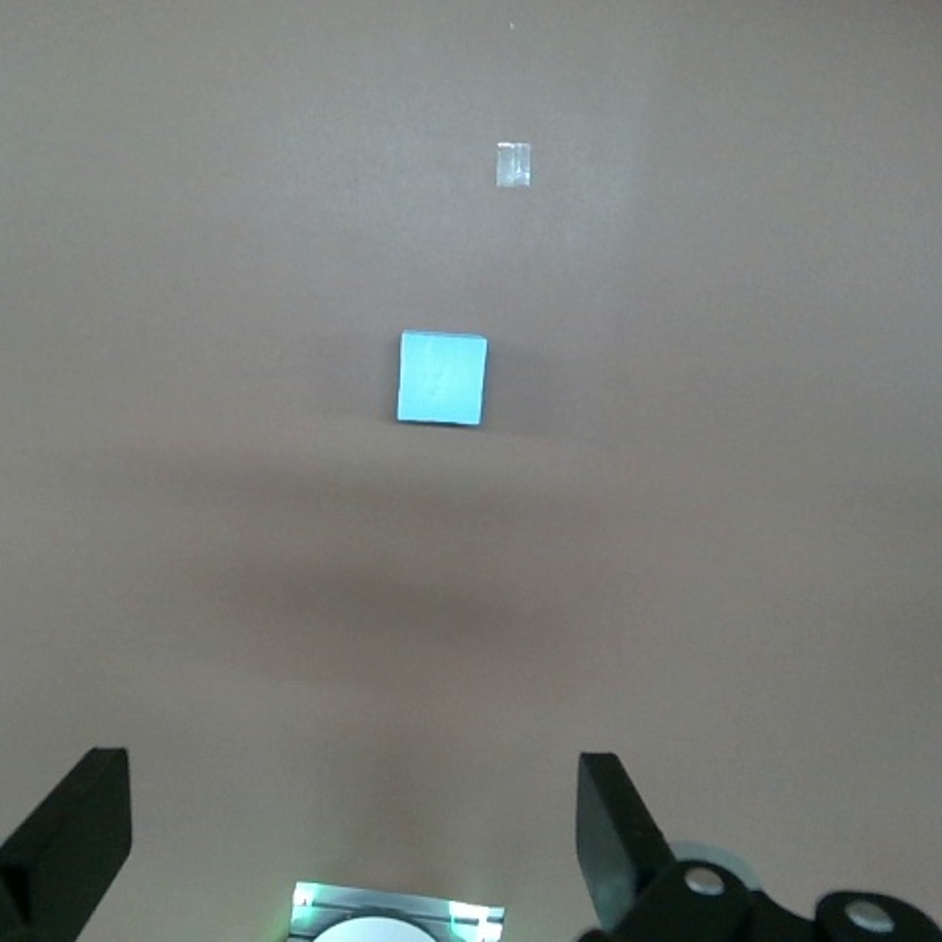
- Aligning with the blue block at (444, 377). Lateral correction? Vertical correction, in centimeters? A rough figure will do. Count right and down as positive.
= +4, -10
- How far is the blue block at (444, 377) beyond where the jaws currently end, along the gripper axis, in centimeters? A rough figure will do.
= 38
